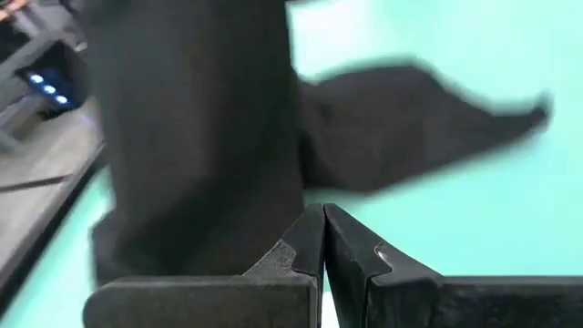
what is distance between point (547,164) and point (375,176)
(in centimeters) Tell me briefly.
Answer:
10.6 centimetres or so.
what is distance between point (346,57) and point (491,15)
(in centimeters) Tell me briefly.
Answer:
15.3 centimetres or so.
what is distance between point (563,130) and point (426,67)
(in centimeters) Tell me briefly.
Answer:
12.4 centimetres or so.
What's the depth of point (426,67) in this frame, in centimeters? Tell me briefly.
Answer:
Approximately 28.3 centimetres.
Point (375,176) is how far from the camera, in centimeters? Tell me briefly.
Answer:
I'd estimate 22.2 centimetres.
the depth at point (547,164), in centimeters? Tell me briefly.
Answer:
Its depth is about 18.5 centimetres.
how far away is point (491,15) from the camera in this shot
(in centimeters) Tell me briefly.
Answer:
Point (491,15) sits about 30.4 centimetres away.
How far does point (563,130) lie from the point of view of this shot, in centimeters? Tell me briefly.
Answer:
Roughly 19.5 centimetres.
